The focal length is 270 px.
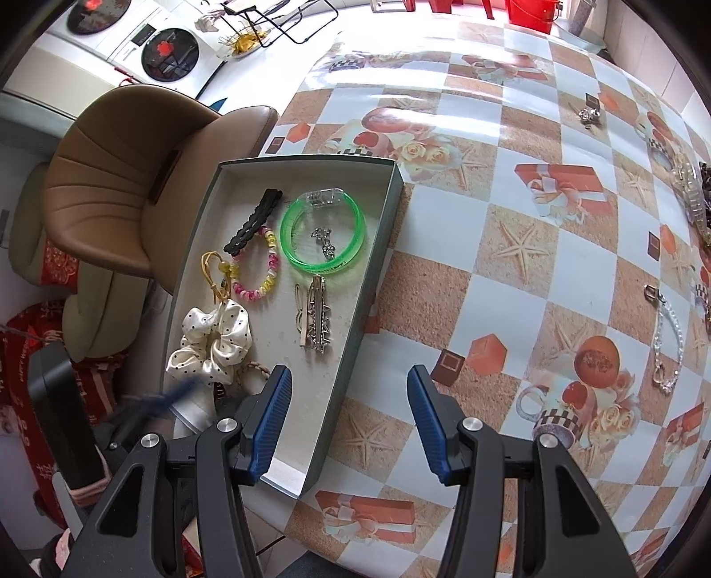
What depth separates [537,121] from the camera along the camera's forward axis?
179 mm

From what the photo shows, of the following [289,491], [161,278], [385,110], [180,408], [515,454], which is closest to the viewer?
[515,454]

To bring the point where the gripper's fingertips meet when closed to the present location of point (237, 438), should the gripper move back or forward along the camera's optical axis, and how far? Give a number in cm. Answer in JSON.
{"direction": "back", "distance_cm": 5.6}

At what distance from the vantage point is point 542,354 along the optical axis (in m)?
0.17

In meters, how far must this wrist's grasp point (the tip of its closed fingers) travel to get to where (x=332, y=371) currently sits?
0.10

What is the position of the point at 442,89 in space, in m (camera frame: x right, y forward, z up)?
(0.103, 0.216, 0.234)

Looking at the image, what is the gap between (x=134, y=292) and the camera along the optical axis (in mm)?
1027

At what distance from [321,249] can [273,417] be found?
6.86 inches

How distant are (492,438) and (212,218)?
1.069 feet

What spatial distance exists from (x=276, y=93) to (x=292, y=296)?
145.5cm

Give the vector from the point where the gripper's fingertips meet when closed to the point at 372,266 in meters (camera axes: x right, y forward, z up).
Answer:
(0.016, 0.068, 0.064)

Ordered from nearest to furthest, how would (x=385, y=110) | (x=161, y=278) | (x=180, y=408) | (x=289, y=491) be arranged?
(x=289, y=491) → (x=385, y=110) → (x=180, y=408) → (x=161, y=278)

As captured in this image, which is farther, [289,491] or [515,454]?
[289,491]

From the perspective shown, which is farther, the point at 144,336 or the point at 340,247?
the point at 144,336

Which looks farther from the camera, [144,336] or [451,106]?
[144,336]

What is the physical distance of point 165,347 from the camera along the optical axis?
0.868 ft

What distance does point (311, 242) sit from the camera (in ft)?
0.80

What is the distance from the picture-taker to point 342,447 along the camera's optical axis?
0.22 m

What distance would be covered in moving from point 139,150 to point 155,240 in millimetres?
336

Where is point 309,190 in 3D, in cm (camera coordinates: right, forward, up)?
(-3.8, 24.9, 11.0)

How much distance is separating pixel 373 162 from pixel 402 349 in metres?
0.15

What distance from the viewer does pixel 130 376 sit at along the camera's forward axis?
1.24 m

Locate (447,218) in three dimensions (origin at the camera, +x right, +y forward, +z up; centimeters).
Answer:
(8.2, 20.7, 7.0)

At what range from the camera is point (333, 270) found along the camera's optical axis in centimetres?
22.8

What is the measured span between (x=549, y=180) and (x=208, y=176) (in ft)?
2.02

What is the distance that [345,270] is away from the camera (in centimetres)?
23.0

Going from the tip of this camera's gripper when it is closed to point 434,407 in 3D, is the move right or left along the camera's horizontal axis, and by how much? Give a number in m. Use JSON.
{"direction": "right", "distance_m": 0.028}
